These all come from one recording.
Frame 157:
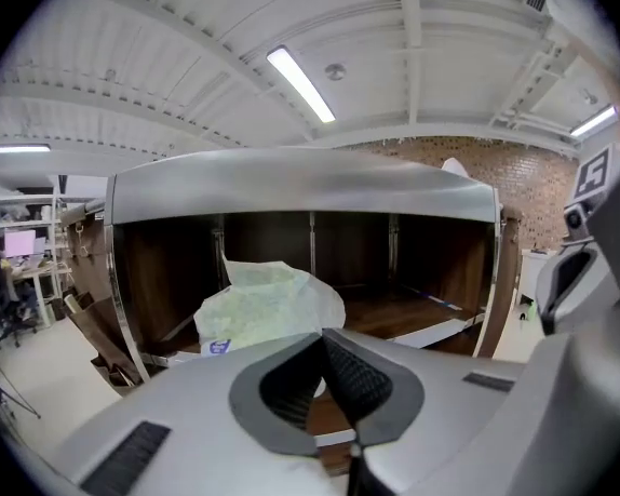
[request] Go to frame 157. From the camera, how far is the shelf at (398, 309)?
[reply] The depth is 39 cm.
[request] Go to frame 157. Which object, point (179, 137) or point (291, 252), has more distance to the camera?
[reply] Point (179, 137), it's more distant.
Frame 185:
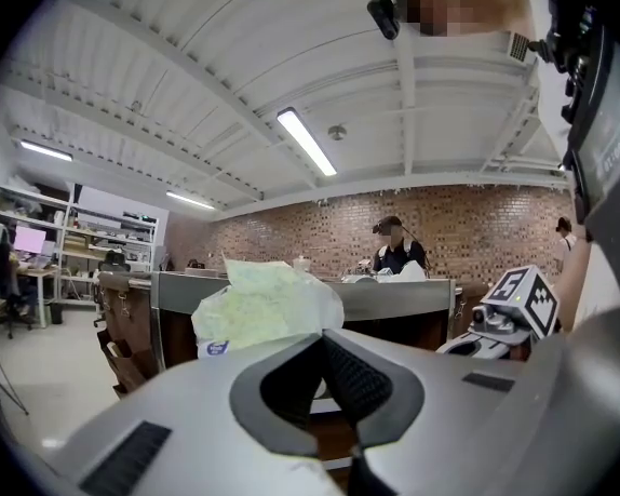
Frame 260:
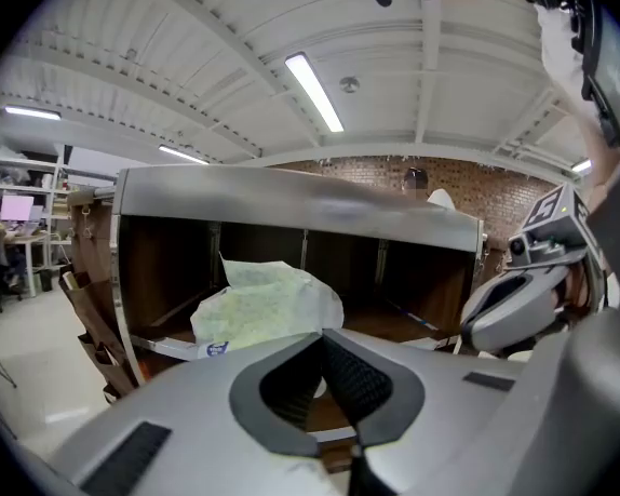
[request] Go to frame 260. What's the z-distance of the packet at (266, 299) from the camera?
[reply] The packet at (266, 299) sits about 11 cm away.
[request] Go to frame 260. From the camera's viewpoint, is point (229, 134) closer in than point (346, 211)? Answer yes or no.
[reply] No
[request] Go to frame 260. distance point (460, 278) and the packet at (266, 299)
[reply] Just about 44 cm.
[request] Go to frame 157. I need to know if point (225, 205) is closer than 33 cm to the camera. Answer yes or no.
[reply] Yes
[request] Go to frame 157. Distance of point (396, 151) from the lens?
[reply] Maybe 193 cm.
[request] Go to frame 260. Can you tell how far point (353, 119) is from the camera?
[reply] Estimated at 192 cm.
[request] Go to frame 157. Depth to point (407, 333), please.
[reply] That's 27 cm.
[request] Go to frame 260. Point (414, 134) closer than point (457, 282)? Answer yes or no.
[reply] No
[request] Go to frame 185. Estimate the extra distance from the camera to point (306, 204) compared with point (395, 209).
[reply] 67 cm.
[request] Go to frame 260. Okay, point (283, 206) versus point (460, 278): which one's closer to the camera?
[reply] Point (283, 206) is in front.
